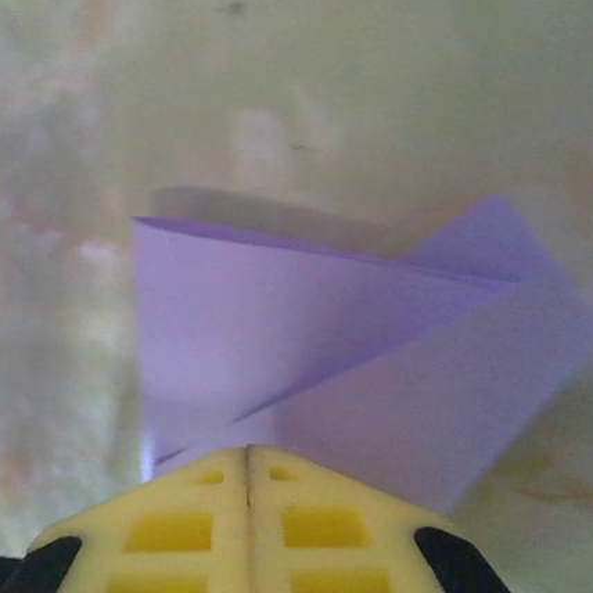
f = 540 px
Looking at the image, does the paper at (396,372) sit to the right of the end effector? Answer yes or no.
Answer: Yes.
